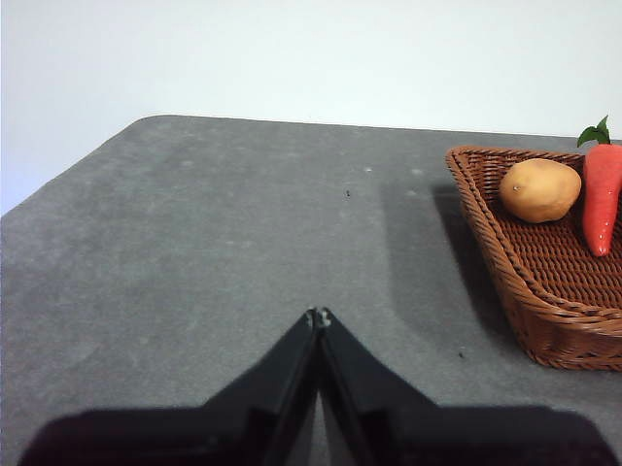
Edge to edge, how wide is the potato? 67mm
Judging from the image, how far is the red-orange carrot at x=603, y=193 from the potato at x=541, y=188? 64mm
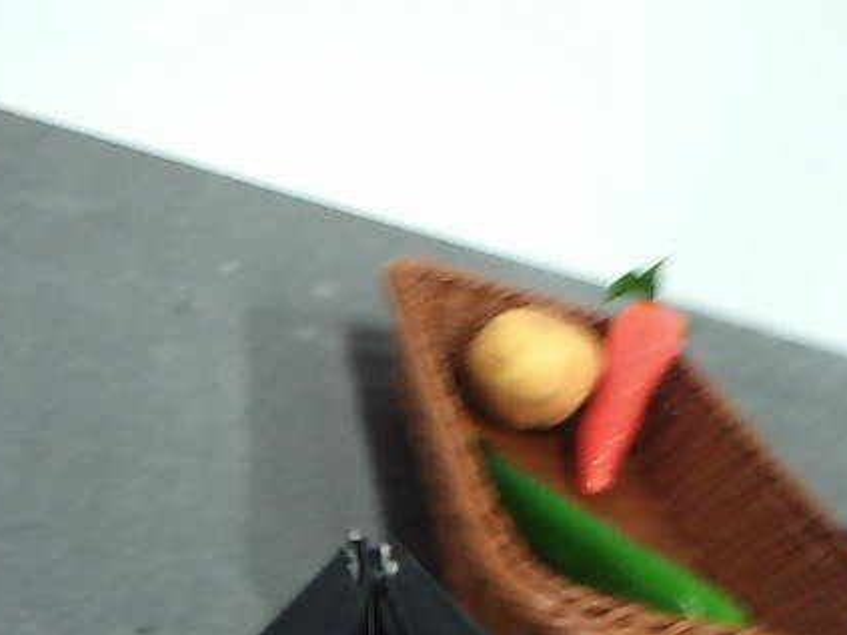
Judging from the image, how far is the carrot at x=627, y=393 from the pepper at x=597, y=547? 142mm
